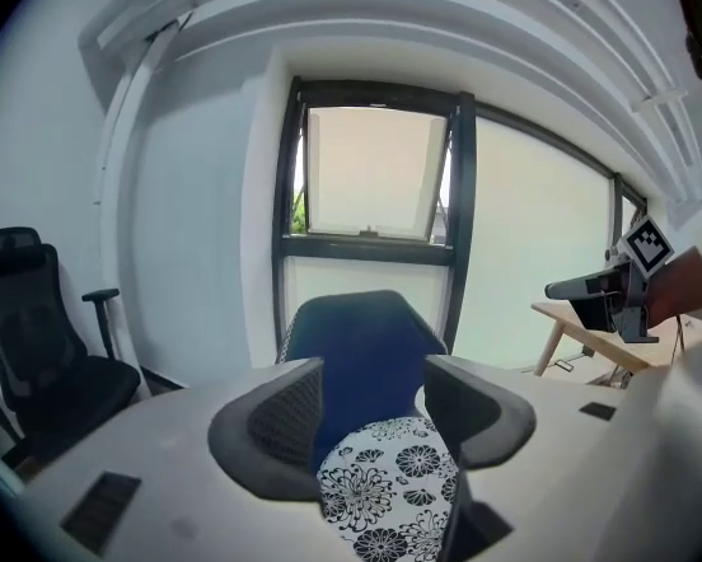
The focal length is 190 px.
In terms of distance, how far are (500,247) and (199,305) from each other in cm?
150.9

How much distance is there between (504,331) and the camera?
1006 millimetres

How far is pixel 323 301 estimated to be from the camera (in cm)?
41.7

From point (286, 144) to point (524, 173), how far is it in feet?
4.34

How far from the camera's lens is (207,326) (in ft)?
2.39

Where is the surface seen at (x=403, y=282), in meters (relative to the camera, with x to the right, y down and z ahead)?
(0.271, 0.012, 0.965)

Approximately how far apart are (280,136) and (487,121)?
44.01 inches

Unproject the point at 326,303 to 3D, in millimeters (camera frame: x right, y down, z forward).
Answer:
(-54, 49, 418)

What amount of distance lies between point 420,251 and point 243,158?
83.4cm

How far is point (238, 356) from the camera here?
0.74m

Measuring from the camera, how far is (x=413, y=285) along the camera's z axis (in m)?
0.96

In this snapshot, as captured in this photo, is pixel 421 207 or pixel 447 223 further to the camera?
pixel 421 207

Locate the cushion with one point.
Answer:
(388, 487)

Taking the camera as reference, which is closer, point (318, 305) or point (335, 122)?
point (318, 305)

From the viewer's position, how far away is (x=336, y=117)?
84.4cm

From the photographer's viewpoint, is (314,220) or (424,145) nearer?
(424,145)

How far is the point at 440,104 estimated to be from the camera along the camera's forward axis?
67.3 centimetres

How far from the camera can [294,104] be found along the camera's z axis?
71.8 cm
